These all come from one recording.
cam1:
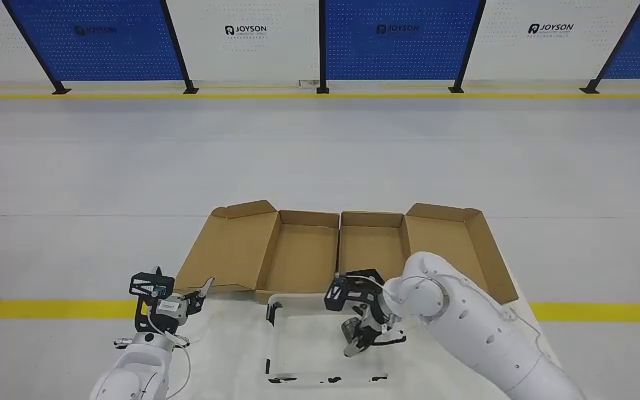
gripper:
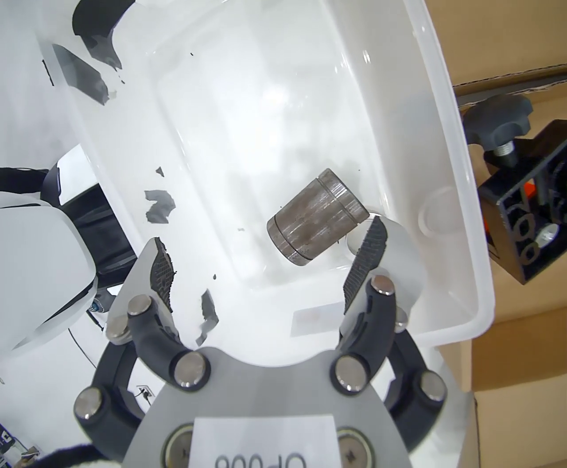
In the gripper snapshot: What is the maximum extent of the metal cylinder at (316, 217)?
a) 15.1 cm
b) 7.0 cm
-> b) 7.0 cm
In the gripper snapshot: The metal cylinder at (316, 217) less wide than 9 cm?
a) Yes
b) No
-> a) Yes
